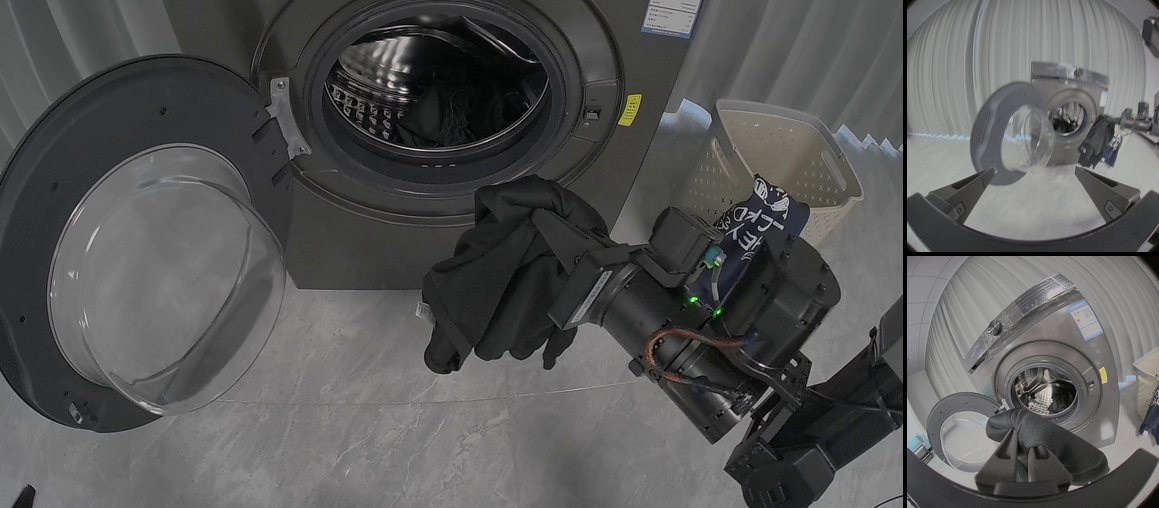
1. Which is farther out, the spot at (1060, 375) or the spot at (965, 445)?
As for the spot at (1060, 375) and the spot at (965, 445), the farther away is the spot at (1060, 375).
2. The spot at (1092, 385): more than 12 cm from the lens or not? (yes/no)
Yes.
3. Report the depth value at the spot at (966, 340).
The camera depth at the spot at (966, 340) is 86.3 cm.
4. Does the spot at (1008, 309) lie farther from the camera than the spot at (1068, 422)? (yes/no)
No.
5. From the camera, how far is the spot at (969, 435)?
The image puts the spot at (969, 435) at a depth of 26.6 cm.
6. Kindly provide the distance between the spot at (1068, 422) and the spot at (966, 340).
The 3D distance between the spot at (1068, 422) and the spot at (966, 340) comes to 137.6 cm.
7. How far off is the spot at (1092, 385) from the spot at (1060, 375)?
As the crow flies, the spot at (1060, 375) to the spot at (1092, 385) is 30.7 cm.
